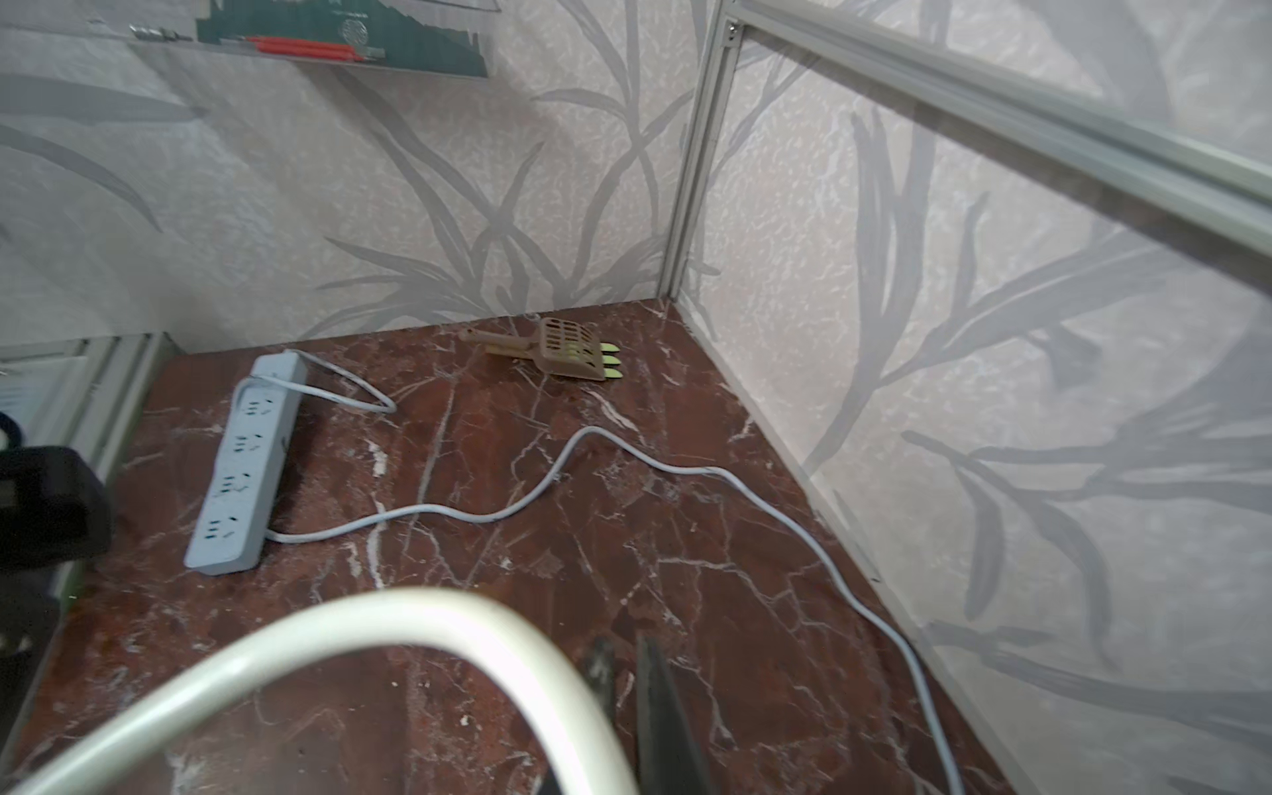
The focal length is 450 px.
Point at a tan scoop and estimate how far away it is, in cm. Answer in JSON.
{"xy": [563, 346], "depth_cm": 60.8}
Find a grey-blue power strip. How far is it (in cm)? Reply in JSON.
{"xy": [227, 542], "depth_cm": 38.9}
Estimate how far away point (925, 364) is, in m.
0.43
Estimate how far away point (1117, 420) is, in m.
0.32
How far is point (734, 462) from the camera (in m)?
0.57
